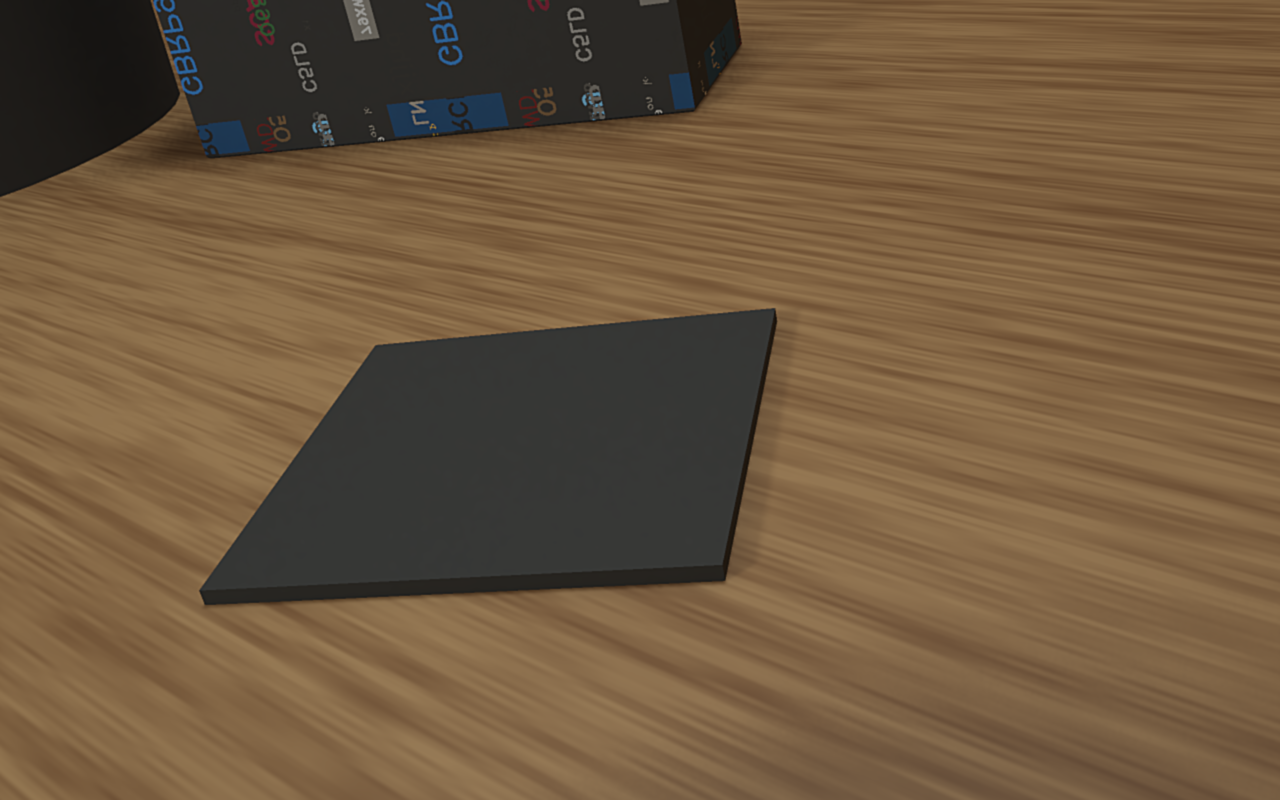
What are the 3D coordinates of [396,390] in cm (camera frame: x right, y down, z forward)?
(-4.8, -0.2, 27.8)

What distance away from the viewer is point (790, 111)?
39.5 centimetres

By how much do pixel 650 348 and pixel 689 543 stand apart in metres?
0.07

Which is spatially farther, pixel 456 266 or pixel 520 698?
pixel 456 266

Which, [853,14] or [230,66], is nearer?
[230,66]

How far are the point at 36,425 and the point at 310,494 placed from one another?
0.298 ft

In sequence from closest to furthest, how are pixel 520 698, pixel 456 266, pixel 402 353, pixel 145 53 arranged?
pixel 520 698, pixel 402 353, pixel 456 266, pixel 145 53

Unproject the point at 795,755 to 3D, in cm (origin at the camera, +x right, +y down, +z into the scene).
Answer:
(1.9, 4.3, 17.3)

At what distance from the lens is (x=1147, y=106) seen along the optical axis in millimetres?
347

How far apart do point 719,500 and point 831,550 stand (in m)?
0.02

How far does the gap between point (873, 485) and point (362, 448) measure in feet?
0.31

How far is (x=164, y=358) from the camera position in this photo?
32.2cm

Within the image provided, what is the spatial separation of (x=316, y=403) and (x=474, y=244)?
78 millimetres

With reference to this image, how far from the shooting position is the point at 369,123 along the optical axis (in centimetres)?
44.1

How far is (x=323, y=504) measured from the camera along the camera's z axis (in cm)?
24.3

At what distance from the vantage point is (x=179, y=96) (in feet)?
1.82

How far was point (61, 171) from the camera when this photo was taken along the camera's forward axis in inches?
19.05

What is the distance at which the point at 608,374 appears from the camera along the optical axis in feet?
0.87

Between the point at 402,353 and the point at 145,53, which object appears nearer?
the point at 402,353

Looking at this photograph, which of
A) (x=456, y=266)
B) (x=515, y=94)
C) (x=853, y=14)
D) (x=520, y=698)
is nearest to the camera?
(x=520, y=698)

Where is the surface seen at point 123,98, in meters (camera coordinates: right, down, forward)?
(-0.184, -0.107, 0.504)

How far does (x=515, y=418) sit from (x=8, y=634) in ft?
0.30

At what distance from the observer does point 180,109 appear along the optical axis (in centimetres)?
53.4
